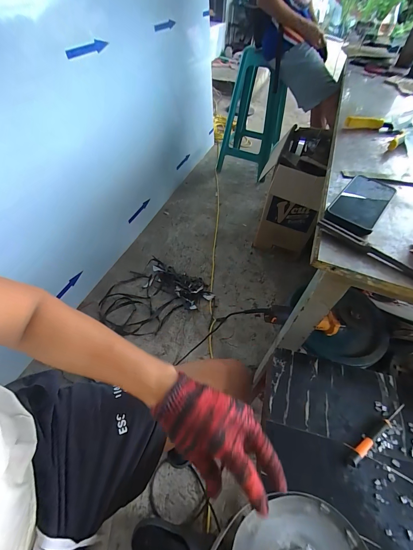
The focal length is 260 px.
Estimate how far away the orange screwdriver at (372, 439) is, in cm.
39.5
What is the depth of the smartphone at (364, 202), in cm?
48.3
